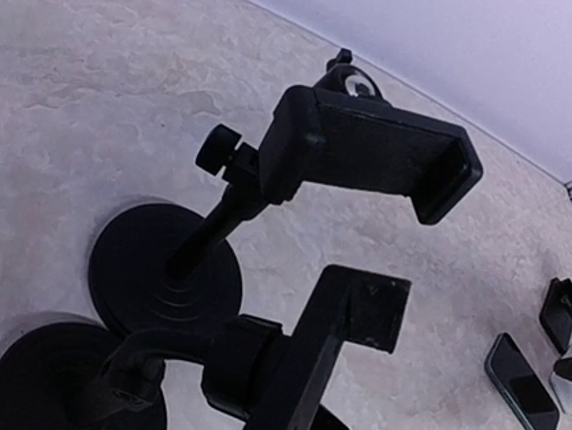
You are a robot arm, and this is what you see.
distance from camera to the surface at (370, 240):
47.1 cm
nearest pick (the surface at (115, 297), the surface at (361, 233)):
the surface at (115, 297)
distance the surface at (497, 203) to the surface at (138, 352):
62.6 cm
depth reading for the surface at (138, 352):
15.1 cm
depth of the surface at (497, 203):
66.1 cm
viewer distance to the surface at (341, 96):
15.0 cm
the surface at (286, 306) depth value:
38.1 cm
